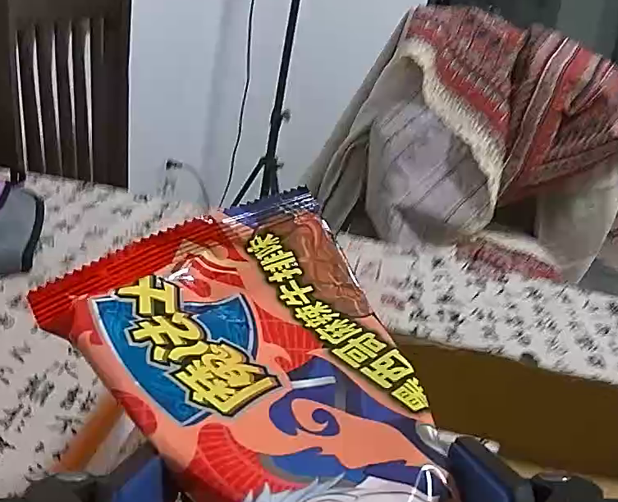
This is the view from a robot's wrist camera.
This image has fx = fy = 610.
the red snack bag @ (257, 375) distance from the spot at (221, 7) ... 67.1 in
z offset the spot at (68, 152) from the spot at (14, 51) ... 8.5 in
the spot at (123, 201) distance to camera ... 23.7 in
